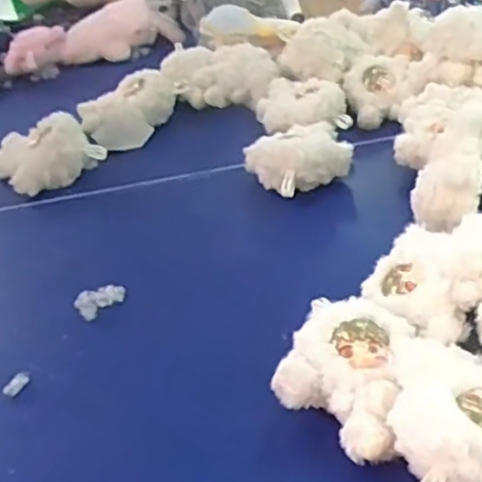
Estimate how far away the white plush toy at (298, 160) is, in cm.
83.1
